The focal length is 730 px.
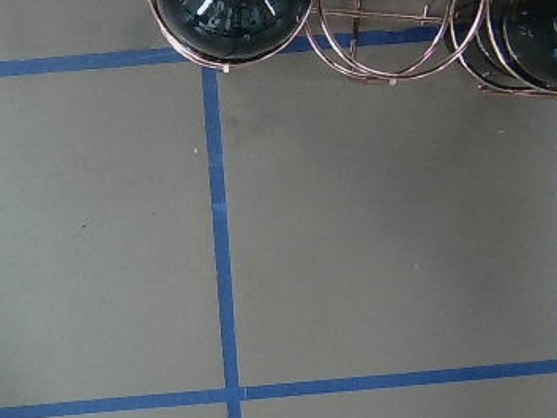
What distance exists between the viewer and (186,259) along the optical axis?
0.50 meters

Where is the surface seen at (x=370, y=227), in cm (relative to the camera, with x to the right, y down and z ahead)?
(6.3, 1.3, 50.7)

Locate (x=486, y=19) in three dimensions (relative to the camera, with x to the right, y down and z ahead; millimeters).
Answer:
(108, -98, 386)

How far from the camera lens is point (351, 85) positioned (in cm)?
48.9

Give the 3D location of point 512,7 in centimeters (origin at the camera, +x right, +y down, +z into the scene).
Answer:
(11.3, -9.8, 36.1)

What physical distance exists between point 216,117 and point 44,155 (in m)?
0.12

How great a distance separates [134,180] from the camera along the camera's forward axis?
48.6cm

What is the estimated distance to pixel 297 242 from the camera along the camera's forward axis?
504 millimetres

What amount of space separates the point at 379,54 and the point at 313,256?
0.14 metres

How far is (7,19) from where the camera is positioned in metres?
0.46

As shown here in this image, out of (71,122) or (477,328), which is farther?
(477,328)

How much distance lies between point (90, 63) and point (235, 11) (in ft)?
0.65

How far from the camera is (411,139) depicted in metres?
0.50

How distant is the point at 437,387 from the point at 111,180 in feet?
0.90

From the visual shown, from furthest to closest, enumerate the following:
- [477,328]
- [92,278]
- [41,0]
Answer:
[477,328] → [92,278] → [41,0]

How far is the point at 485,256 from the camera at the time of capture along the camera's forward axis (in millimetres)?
519

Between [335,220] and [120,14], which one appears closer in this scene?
[120,14]

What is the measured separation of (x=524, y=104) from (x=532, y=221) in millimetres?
81

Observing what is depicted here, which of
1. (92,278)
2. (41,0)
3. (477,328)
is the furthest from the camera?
(477,328)

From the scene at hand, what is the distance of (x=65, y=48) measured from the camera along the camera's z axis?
467mm

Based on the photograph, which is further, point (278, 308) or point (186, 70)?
point (278, 308)

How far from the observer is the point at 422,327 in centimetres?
52.4

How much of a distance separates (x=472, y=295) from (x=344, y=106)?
162 millimetres
